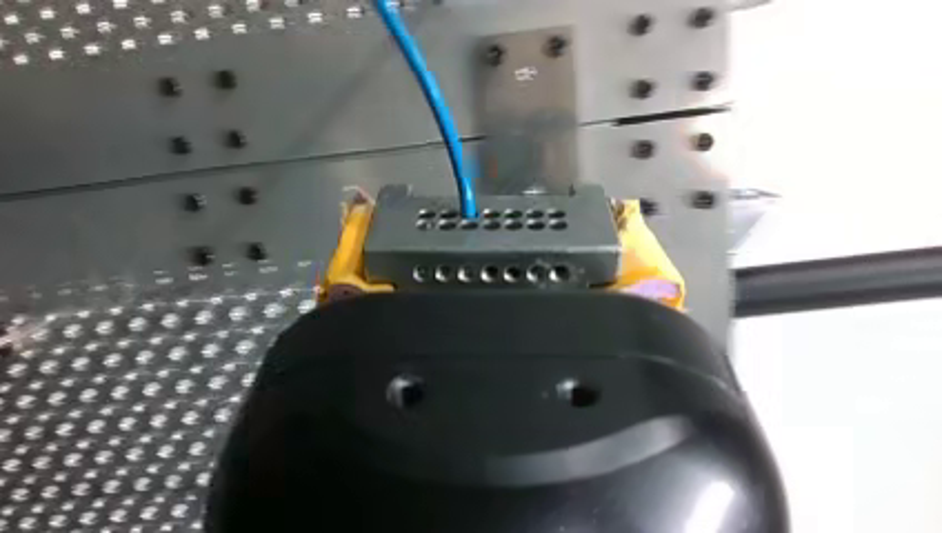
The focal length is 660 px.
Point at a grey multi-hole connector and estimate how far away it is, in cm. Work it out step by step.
Location: (538, 243)
Endpoints: (367, 236), (616, 236)
Apparent size = 616 − 367 = 249 px
Physical size ≈ 4.3 cm
Depth = focal length × physical size / apparent size = 660 × 4.3 / 249 = 11.4 cm
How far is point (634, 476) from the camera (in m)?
0.065
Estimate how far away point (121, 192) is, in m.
0.368
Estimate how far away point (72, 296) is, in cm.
38.4
